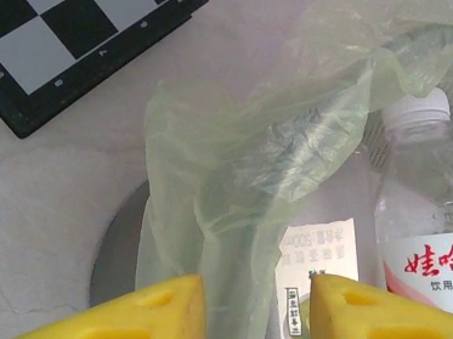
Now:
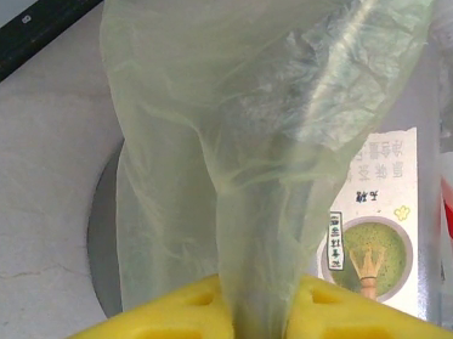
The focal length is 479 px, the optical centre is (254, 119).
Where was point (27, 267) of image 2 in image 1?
[38, 304]
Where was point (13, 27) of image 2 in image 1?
[47, 89]
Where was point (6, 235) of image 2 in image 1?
[22, 273]
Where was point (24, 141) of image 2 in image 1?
[46, 188]
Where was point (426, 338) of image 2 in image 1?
on the gripper
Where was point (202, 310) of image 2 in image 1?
on the gripper
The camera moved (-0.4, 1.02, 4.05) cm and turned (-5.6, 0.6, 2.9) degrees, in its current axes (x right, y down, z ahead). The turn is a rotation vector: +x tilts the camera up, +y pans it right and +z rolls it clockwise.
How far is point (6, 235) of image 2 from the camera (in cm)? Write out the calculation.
Match in image 1: (22, 273)
Lens distortion: small
Without the rotation = (22, 273) rotated by (5.6, -0.6, -2.9) degrees = (29, 235)
Shift in x = 29 - 6 = 23 px
Pixels from centre = 29 - 254 = -225 px
Depth = (focal length * move right - pixels from centre * move ahead) / shift = (479 * (-0.4) - (-225) * 4.05) / 23 = (-191.6 - (-911.25)) / 23 = 719.65 / 23 = 31.3 cm
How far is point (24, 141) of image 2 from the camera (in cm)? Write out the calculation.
Match in image 1: (46, 188)
Lens distortion: small
Without the rotation = (46, 188) rotated by (5.6, -0.6, -2.9) degrees = (45, 151)
Shift in x = 45 - 24 = 21 px
Pixels from centre = 45 - 254 = -209 px
Depth = (focal length * move right - pixels from centre * move ahead) / shift = (479 * (-0.4) - (-209) * 4.05) / 21 = (-191.6 - (-846.45)) / 21 = 654.85 / 21 = 31.2 cm
